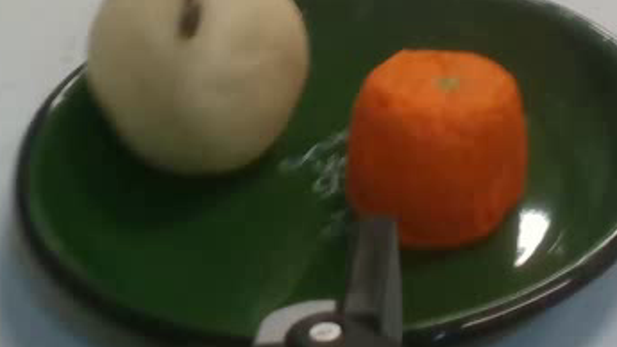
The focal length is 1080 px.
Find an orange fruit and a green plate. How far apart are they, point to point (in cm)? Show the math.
Orange fruit: at (437, 138), depth ~ 34.6 cm
Green plate: at (183, 256), depth ~ 36.4 cm
Gap across the image ~ 9.5 cm
Depth gap = 36.4 - 34.6 = 1.8 cm
Straight-line distance = sqrt(gap across the image**2 + depth gap**2) = sqrt(9.5**2 + 1.8**2) = 9.7 cm
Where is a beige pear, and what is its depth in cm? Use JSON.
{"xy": [199, 40], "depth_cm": 35.9}
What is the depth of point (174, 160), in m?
0.384
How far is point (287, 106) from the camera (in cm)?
39.4
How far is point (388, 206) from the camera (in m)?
0.359
